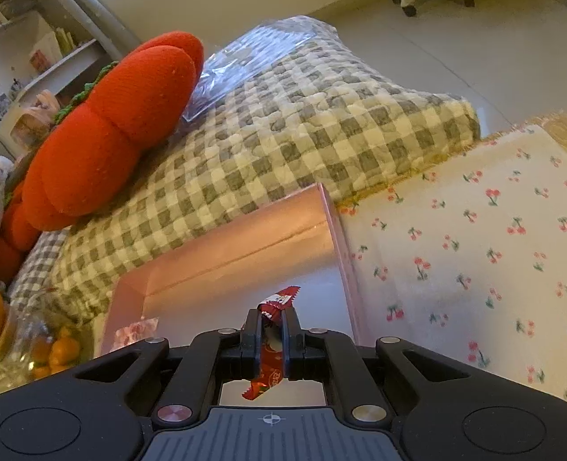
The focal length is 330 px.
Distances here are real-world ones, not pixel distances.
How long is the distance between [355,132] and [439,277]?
0.15 metres

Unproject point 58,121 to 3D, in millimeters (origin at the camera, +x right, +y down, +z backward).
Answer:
(-323, -160, -379)

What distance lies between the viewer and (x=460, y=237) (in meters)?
0.22

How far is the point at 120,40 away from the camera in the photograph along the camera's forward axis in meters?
1.52

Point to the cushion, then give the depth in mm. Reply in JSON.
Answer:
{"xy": [112, 130], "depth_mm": 327}

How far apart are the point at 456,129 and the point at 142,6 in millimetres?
2056

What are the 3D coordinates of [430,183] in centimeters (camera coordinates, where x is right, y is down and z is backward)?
(12.8, -4.1, -26.8)

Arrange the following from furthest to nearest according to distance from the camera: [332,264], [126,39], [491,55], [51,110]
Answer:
[126,39]
[491,55]
[51,110]
[332,264]

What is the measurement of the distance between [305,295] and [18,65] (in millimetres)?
2185

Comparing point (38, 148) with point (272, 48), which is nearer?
point (272, 48)

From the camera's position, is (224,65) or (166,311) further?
(224,65)

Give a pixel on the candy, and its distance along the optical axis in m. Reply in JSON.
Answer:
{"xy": [270, 343], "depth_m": 0.121}

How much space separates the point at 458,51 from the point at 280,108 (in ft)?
3.39

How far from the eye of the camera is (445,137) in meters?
0.28

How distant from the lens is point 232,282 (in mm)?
307

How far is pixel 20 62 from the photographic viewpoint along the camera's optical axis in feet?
4.38

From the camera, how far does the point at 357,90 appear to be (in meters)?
0.30

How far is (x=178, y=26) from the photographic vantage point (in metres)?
1.66

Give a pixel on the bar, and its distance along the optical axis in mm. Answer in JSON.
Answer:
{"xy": [136, 330], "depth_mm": 315}

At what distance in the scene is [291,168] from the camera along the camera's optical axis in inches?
11.99
